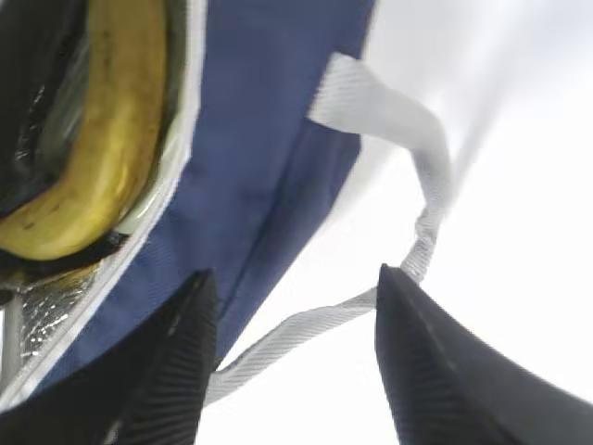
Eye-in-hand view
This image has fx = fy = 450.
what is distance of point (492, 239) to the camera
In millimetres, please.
268 mm.
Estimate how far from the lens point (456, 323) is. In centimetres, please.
9.1 cm.
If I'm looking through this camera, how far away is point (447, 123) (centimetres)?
27.2 cm.
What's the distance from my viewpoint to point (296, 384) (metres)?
0.312 m.
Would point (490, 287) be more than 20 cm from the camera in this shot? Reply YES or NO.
YES.
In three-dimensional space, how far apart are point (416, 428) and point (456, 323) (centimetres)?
2.2 cm.
